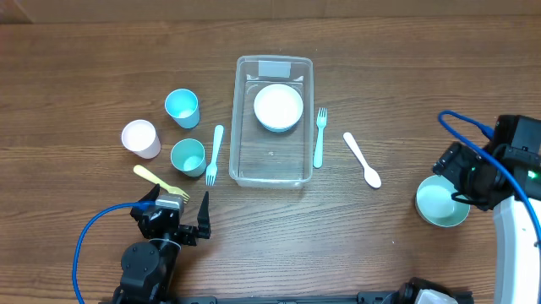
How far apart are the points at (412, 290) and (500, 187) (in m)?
0.290
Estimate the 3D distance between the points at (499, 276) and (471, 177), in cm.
19.5
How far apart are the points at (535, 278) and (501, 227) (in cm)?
7.6
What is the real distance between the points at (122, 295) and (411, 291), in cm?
50.2
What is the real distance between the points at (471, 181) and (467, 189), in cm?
3.3
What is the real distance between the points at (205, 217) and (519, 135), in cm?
51.1
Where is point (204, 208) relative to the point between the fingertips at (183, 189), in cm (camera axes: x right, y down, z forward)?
5.0, 3.0, -4.9
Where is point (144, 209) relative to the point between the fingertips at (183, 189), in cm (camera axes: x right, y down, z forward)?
-6.0, 3.2, -5.4
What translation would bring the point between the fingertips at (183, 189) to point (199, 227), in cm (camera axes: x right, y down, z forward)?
4.4, 6.4, -5.6
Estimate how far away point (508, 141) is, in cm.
55.7
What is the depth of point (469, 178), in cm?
62.4
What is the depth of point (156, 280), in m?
0.607
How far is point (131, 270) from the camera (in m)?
0.569
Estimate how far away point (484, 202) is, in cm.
66.4
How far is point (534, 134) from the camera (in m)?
0.539
